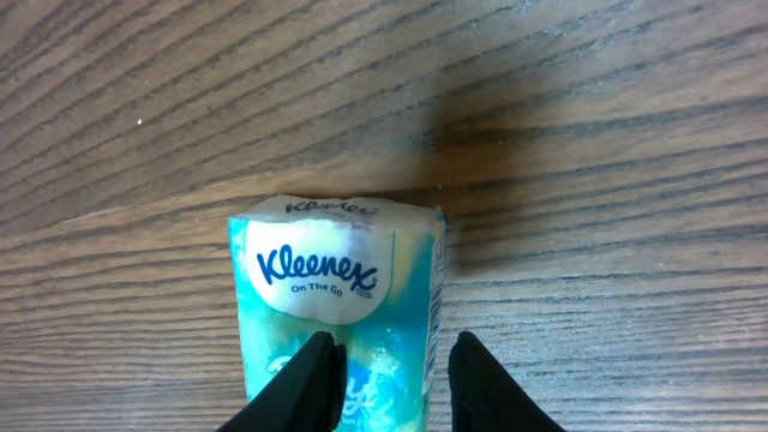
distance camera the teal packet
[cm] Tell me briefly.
Close to 9.0cm.
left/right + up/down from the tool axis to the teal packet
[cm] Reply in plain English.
0.9cm to the left and 2.4cm up to line up with the teal packet.
